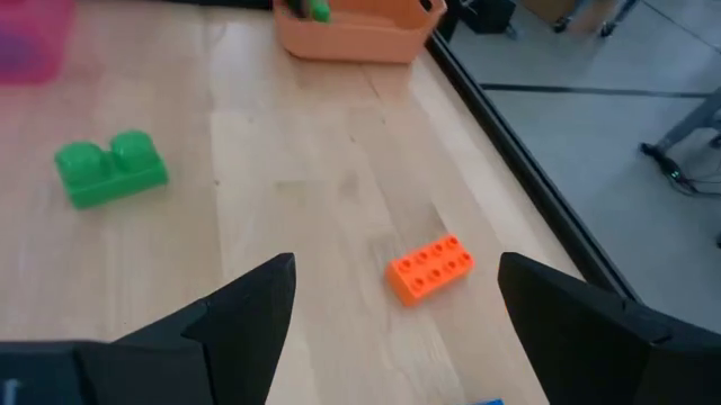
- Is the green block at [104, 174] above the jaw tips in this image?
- Yes.
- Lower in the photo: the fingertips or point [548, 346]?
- Point [548, 346] is lower in the photo.
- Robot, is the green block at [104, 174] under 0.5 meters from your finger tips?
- Yes
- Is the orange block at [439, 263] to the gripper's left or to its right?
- The orange block at [439, 263]? right.
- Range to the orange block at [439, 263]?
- 0.271 meters, roughly.
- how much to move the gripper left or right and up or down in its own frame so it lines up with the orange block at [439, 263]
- It's 0.047 meters right and 0.081 meters down in the gripper's frame.
